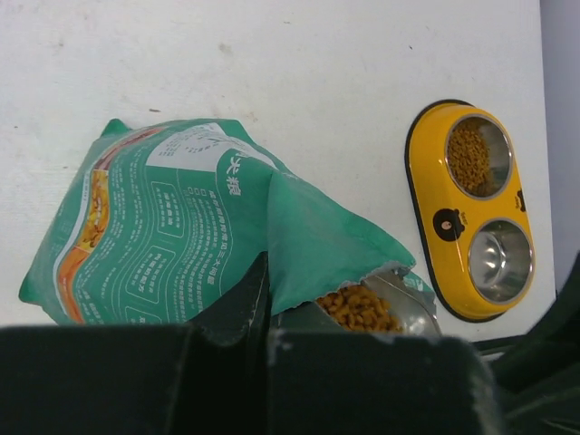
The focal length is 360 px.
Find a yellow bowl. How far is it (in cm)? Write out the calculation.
Pixel: (474, 228)
Edges: (446, 100), (494, 317)
Apparent size = √((494 − 446)² + (317 − 100)²) = 222 px
Physical size ≈ 36.5 cm
Distance from the camera = focal length × physical size / apparent size = 360 × 36.5 / 222 = 59.2 cm
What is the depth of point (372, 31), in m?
0.557
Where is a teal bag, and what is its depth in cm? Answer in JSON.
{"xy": [210, 180], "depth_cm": 16.8}
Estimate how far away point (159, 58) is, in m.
0.450
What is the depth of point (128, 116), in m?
0.435
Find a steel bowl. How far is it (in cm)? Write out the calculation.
Pixel: (500, 258)
Edges: (500, 220), (500, 304)
Apparent size = 304 − 220 = 84 px
Physical size ≈ 13.4 cm
Distance from the camera = focal length × physical size / apparent size = 360 × 13.4 / 84 = 57.4 cm
